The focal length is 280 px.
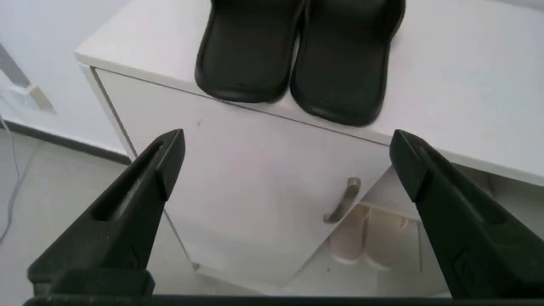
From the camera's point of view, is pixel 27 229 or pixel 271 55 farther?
pixel 27 229

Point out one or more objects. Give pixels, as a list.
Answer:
- flat white door (254,195)

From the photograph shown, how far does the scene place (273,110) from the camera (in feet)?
0.737

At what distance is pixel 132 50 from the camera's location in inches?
9.29

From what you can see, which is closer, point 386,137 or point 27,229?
point 386,137

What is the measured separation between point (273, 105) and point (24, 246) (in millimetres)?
956

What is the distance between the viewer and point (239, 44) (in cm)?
22.9

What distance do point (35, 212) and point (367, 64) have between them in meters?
1.037

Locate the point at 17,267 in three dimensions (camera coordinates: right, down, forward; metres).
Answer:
(-0.698, 0.315, 0.758)

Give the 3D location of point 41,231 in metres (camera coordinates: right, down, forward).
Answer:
(-0.676, 0.231, 0.808)

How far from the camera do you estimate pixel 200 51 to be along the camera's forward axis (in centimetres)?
22.4

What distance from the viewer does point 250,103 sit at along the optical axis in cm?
22.2

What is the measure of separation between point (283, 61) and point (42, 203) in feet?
3.217

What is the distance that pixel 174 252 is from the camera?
797 mm

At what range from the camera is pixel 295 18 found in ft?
0.807

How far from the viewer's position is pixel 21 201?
853 millimetres

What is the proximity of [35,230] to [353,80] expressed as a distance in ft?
3.291
